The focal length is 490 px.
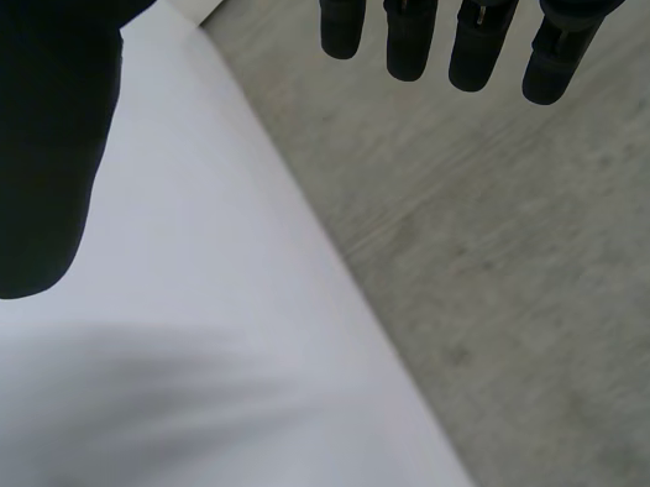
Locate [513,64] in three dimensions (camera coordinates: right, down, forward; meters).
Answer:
(0.258, -0.244, 0.670)

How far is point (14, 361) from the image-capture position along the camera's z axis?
211 millimetres

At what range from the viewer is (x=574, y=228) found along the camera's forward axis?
0.599 m

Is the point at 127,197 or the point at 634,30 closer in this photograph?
the point at 127,197

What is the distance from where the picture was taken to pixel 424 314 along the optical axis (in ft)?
2.180

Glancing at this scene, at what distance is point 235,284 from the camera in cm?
41.1

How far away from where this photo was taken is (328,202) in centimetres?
76.7

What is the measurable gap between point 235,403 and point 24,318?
138 millimetres

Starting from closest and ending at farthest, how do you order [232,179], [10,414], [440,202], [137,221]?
[10,414]
[137,221]
[232,179]
[440,202]

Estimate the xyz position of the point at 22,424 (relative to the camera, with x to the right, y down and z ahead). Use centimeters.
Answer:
(-12.4, 7.5, 19.6)

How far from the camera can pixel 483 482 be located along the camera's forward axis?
0.592 metres

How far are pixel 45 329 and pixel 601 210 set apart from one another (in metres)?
0.594

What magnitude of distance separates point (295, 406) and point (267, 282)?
5.22 inches

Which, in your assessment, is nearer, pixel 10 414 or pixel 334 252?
pixel 10 414

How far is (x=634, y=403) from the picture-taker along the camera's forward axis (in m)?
0.538

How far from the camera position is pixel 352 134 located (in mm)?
769

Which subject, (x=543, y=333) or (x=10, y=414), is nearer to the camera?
(x=10, y=414)

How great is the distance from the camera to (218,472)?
0.263 m

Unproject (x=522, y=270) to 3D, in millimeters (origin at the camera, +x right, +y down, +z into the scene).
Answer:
(249, 34, 618)

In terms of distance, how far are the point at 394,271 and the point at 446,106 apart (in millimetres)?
248

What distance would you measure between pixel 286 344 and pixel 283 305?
0.051 metres

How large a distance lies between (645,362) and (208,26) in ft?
2.984

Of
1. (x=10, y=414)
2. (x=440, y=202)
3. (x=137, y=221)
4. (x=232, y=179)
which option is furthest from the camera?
(x=440, y=202)
